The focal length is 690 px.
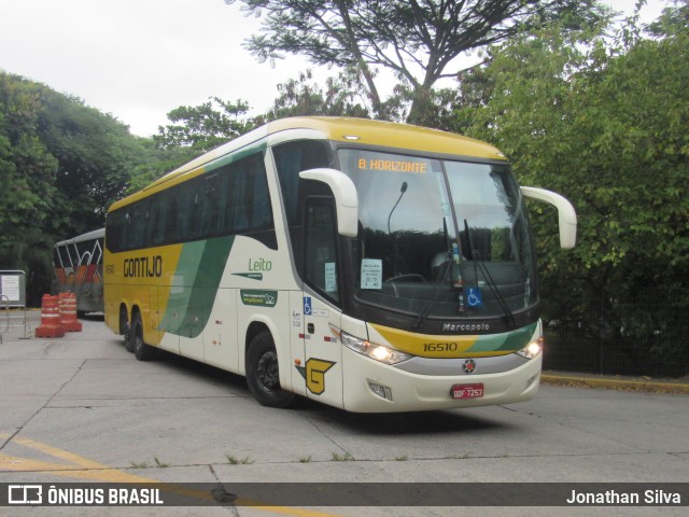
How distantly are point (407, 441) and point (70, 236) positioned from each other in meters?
34.6

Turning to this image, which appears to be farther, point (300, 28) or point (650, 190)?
point (300, 28)

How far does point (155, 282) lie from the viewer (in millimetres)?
13023

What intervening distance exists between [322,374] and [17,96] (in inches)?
1209

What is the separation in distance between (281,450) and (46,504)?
2.21m

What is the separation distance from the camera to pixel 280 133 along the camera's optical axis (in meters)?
8.45

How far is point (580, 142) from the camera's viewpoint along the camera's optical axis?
12.1 m

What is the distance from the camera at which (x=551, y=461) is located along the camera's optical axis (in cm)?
647

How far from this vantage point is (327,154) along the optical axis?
287 inches

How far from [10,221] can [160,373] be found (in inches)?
933

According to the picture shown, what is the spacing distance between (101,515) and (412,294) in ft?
11.6

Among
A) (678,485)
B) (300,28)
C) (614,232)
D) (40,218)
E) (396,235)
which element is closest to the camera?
(678,485)

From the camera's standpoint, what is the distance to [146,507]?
16.3ft

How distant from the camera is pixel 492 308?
24.1ft

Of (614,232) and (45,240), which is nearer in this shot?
(614,232)

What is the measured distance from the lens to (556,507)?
512cm

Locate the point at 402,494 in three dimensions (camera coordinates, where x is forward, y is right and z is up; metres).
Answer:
(5.33, 0.44, -1.82)

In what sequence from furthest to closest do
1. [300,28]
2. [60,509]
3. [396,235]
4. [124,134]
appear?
[124,134] → [300,28] → [396,235] → [60,509]

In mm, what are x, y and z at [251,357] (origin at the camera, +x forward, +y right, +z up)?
(8984, -1210, -1280)

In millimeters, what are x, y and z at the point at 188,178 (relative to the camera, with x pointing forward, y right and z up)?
(11547, -2599, 1340)

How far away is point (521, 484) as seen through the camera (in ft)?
18.6

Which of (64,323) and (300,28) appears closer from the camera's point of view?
(64,323)

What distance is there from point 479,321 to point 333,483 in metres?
2.49
